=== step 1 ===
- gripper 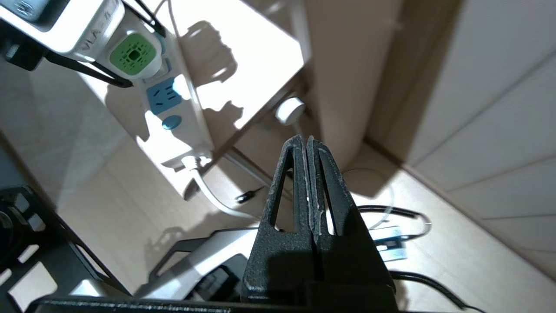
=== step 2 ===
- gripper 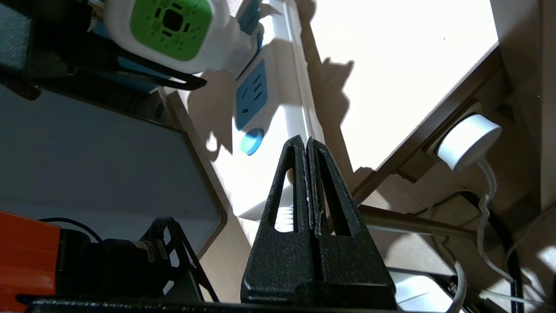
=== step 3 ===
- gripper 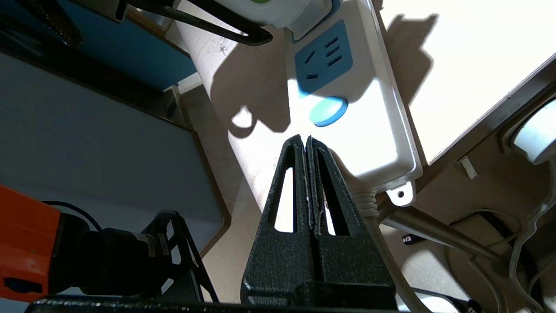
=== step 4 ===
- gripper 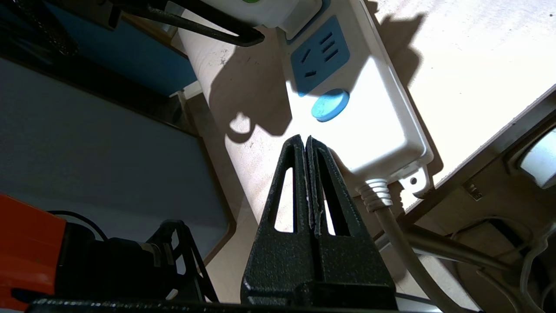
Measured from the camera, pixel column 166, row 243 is 0.44 meters away.
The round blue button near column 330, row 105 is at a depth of 0.13 meters.
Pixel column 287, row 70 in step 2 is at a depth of 0.15 meters.
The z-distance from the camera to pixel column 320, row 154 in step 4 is 0.12 meters.
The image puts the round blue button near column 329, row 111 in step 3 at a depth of 0.13 meters.
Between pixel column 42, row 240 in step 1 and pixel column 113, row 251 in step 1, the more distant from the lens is pixel column 113, row 251 in step 1.
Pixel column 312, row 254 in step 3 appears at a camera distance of 0.08 meters.
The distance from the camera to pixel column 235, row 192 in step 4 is 1.47 meters.
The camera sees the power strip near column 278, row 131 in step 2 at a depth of 0.13 meters.
